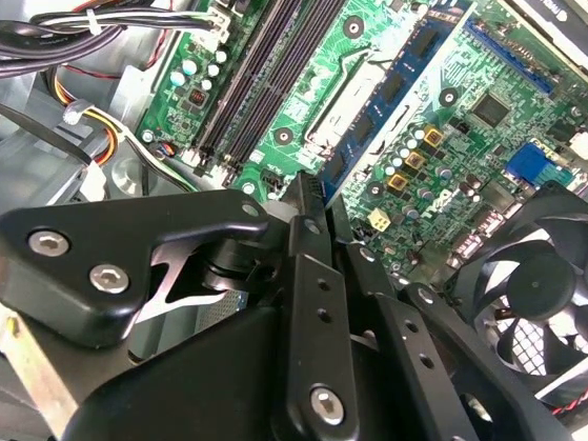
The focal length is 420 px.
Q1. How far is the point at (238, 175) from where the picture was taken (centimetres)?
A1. ~27.3 centimetres

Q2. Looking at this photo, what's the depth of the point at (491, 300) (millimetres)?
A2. ~247 millimetres

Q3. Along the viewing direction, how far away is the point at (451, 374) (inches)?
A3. ~4.3 inches

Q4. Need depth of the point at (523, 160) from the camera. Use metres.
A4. ~0.281 metres

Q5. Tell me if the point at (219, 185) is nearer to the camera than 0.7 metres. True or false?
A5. true

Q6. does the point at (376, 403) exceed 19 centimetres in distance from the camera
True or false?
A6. false

